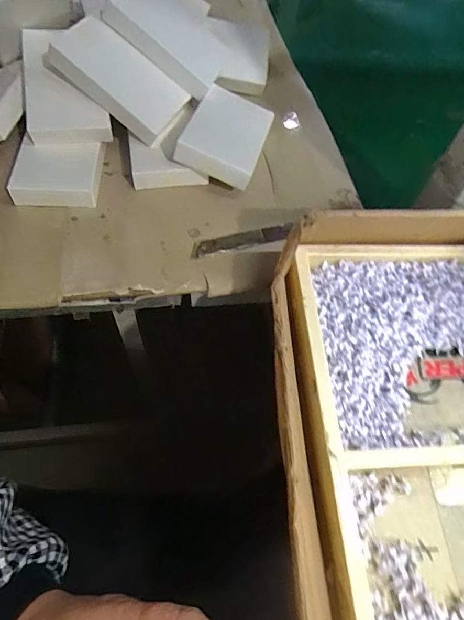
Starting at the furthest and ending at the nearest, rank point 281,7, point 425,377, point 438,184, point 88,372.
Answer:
1. point 88,372
2. point 281,7
3. point 438,184
4. point 425,377

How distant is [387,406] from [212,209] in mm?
227

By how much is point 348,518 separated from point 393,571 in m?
0.036

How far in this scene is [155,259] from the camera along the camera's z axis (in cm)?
34.8

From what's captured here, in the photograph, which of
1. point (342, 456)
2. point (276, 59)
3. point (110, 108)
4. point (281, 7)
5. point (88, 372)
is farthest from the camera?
point (88, 372)

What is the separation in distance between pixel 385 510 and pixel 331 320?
12.8 centimetres

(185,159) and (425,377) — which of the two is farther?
(185,159)

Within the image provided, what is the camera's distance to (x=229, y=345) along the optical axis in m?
0.913

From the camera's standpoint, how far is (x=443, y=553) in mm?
244

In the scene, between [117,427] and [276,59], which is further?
[117,427]

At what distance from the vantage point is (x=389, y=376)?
29.2 centimetres

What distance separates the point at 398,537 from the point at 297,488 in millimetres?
70

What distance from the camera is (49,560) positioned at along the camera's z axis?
26.6 cm

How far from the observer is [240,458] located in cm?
96.9

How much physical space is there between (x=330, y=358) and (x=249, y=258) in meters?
0.115

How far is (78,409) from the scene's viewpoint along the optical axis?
920 millimetres

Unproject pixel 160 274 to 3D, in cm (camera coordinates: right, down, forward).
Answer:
(-5.9, -3.0, 33.8)

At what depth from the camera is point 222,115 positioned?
1.406 feet

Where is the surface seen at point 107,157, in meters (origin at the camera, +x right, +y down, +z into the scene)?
(-0.123, -0.150, 0.406)

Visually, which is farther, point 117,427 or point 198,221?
point 117,427

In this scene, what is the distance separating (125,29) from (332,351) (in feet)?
1.162

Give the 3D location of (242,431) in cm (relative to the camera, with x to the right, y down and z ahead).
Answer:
(2.5, 28.7, 96.7)

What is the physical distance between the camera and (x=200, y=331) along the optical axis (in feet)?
2.929
